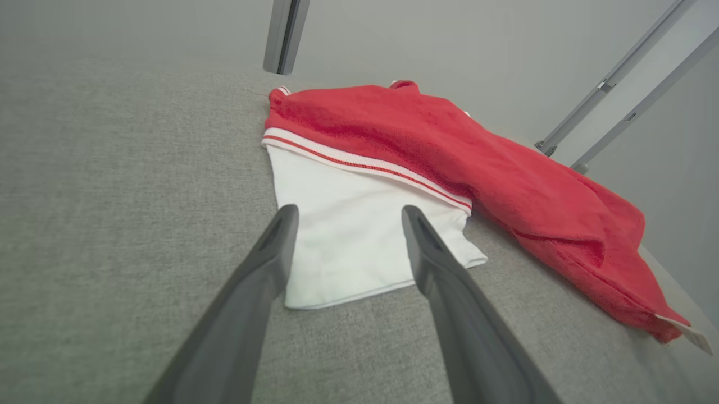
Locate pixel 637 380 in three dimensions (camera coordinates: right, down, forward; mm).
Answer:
(203, 137, 185)

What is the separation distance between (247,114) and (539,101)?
100.9 centimetres

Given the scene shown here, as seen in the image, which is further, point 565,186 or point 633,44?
point 633,44

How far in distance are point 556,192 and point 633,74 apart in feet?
3.588

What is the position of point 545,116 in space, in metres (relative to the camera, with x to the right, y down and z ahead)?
(0.668, -0.275, 0.974)

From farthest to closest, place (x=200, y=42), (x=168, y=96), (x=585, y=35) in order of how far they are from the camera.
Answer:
(x=585, y=35) → (x=200, y=42) → (x=168, y=96)

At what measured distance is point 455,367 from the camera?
2.43 inches

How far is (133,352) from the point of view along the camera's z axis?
94 millimetres

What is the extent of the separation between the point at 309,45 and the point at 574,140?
1.097 meters

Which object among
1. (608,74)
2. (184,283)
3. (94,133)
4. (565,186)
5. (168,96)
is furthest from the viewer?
(608,74)

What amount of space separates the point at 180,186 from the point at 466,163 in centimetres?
18.8

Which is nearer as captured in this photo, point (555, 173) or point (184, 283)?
point (184, 283)

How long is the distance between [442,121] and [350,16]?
46.0 centimetres

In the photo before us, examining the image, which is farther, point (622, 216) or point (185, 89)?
point (622, 216)

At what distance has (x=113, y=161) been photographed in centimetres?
14.4

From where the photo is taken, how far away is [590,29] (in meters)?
0.751

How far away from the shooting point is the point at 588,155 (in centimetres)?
104.1

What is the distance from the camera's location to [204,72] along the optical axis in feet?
0.808

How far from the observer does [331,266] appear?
14.1 cm

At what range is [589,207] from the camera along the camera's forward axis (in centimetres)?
24.2

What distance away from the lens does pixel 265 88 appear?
260mm

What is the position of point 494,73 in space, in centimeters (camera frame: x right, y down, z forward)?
(38.4, -34.0, 77.6)

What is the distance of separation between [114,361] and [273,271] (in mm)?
72
